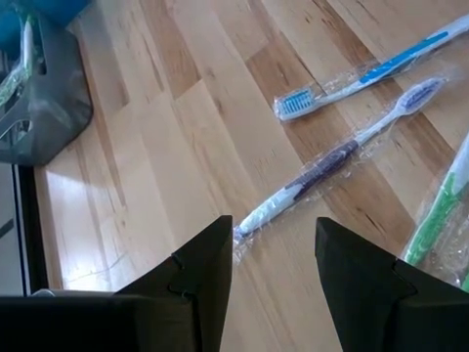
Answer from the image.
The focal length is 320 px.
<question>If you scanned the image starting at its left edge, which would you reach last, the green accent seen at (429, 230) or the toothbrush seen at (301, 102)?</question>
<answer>the green accent</answer>
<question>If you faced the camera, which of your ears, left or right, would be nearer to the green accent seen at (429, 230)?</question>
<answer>left</answer>
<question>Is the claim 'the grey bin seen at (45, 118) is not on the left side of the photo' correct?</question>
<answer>no</answer>
